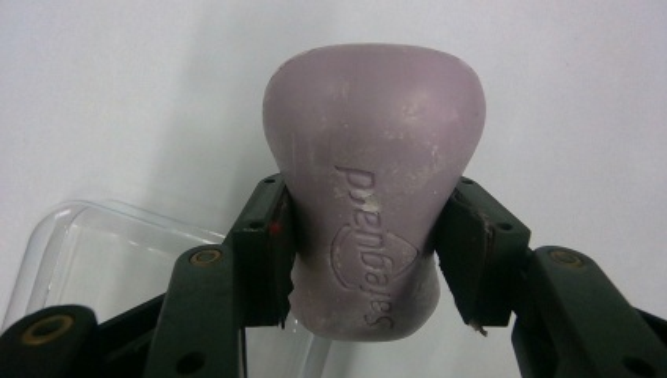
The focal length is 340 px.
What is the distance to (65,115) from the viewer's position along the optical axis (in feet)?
0.57

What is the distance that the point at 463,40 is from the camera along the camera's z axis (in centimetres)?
15.8

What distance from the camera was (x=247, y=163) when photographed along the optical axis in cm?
16.5

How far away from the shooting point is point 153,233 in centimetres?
16.8

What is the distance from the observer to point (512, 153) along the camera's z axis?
15.6cm

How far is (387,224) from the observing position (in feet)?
0.25

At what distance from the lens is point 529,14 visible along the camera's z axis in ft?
0.51

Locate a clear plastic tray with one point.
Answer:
(55, 237)

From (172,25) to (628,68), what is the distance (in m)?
0.21

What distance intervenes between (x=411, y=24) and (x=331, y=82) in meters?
0.11

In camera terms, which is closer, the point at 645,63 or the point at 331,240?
the point at 331,240

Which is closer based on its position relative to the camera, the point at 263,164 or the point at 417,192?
the point at 417,192

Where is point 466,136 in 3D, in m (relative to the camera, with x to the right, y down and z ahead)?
(0.029, -0.012, 0.074)

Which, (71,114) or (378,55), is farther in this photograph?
(71,114)

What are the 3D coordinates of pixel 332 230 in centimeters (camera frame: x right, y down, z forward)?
(0.0, 1.0, 7.9)

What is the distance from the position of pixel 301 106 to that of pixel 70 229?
6.49 inches

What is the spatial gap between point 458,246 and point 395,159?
28mm

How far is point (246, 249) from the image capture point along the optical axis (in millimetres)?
69
